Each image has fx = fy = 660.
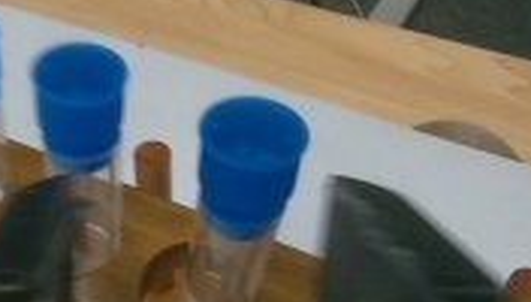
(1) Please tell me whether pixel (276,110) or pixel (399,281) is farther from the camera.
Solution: pixel (276,110)
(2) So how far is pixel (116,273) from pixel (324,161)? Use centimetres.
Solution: 15.8 centimetres
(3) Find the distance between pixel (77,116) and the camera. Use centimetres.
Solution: 10.4 centimetres
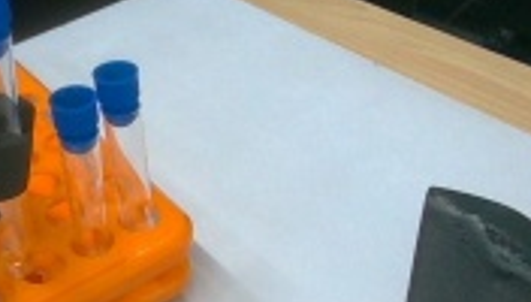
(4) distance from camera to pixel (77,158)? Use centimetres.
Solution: 22.2 centimetres
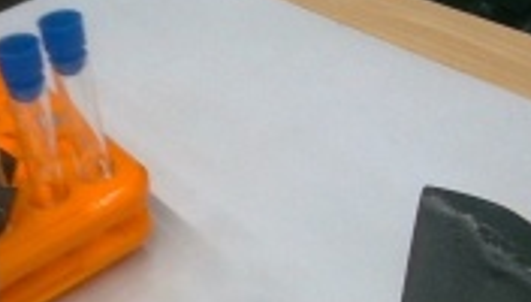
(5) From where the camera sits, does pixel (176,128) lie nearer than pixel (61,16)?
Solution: no
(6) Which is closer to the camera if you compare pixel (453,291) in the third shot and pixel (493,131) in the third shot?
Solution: pixel (453,291) in the third shot
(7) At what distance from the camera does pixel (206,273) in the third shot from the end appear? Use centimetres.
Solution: 11.6 centimetres
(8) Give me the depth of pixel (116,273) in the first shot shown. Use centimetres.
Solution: 12.5 centimetres
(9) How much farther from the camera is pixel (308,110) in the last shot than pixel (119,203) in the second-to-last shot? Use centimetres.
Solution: 11.8 centimetres
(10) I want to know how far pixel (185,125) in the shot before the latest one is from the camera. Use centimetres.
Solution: 40.0 centimetres
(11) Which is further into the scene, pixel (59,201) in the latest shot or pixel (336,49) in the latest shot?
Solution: pixel (336,49) in the latest shot
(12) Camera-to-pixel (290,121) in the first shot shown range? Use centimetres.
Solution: 10.3 centimetres
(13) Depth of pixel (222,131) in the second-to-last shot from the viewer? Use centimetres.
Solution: 39.6 centimetres
